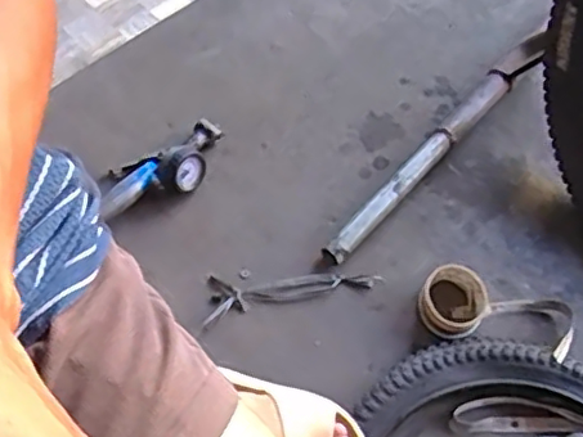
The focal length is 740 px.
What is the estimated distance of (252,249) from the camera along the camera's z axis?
105.4 centimetres

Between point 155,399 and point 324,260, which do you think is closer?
point 155,399

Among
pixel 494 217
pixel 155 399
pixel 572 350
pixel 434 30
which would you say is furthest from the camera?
pixel 434 30

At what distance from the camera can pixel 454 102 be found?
3.902 ft

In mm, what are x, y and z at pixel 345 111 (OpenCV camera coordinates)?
(87, -173, 1194)

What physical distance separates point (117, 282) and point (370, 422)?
0.574 metres

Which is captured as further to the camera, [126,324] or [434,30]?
[434,30]

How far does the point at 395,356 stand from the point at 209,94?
1.699 ft

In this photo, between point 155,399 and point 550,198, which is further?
point 550,198

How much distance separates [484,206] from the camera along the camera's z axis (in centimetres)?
111.3

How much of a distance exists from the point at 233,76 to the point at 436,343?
1.794 feet

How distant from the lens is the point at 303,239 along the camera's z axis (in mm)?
1064

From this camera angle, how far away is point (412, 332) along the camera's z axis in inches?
39.09

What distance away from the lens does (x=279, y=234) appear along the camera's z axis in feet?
3.501

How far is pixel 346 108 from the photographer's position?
1197 mm

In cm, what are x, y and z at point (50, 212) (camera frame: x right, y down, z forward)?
(-13.5, -0.3, 41.0)

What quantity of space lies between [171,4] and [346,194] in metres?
0.474

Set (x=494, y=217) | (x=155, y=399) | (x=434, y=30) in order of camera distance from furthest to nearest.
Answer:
(x=434, y=30)
(x=494, y=217)
(x=155, y=399)

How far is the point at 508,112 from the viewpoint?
1.148m

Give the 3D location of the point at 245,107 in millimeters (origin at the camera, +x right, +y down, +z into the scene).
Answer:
(-75, -179, 1188)

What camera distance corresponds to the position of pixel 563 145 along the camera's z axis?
3.550ft

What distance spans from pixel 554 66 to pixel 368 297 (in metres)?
0.421

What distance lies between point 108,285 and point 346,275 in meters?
0.666
